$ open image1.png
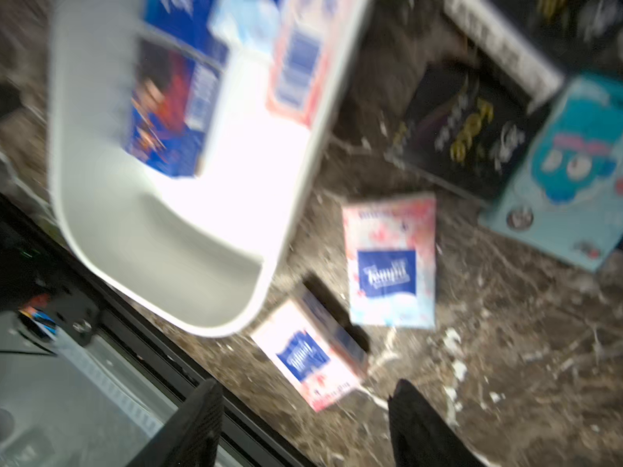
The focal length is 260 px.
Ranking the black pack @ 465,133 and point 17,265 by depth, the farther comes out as point 17,265.
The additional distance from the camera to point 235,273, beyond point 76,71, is 6.5 centimetres.
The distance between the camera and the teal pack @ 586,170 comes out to 12.8 centimetres.
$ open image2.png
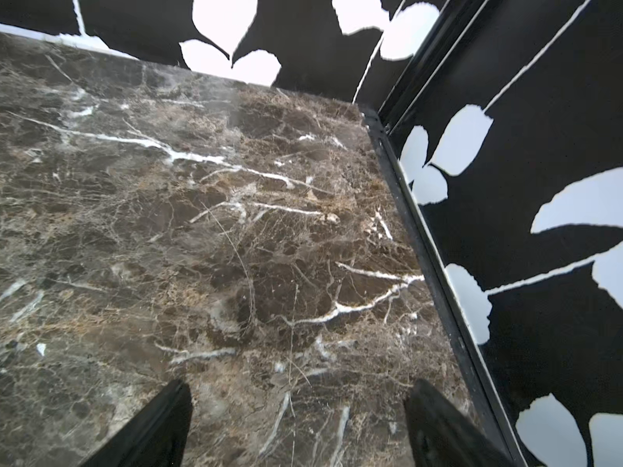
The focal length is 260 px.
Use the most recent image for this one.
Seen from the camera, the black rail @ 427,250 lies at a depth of 35.9 centimetres.
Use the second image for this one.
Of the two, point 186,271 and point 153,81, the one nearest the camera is point 186,271.
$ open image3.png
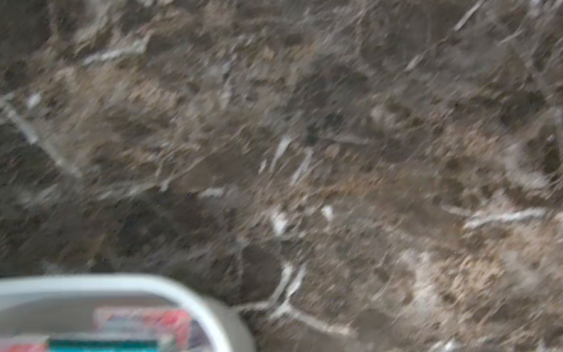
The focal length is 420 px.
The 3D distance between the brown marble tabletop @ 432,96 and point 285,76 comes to 9.5 centimetres.
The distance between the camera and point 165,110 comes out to 30.5 centimetres.
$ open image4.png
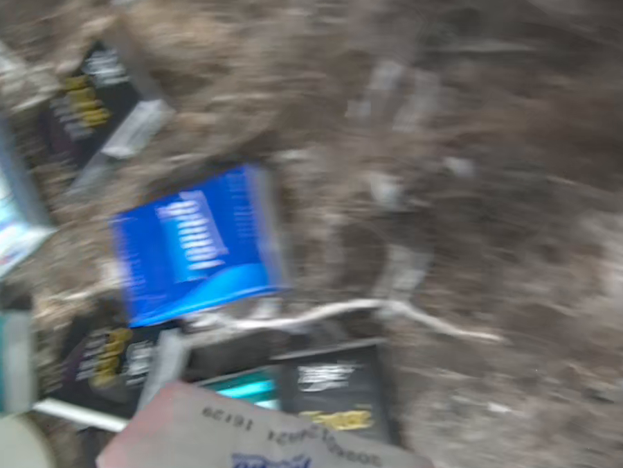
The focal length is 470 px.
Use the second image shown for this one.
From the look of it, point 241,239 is 26.3 centimetres from the camera.
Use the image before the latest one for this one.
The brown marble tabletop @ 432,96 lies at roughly 25.7 centimetres from the camera.
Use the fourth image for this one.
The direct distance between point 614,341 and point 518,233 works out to 5.3 centimetres.
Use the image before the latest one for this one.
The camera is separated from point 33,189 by 31.8 centimetres.
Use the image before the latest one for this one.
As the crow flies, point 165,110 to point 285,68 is 8.3 centimetres.
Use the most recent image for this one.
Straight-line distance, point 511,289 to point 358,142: 8.8 centimetres.
